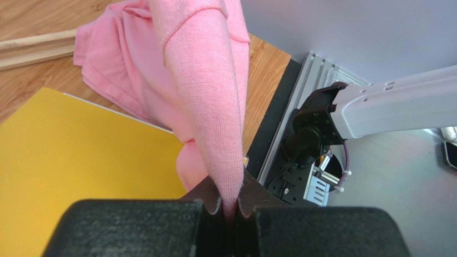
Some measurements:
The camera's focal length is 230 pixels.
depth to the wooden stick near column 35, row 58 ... 0.383 m
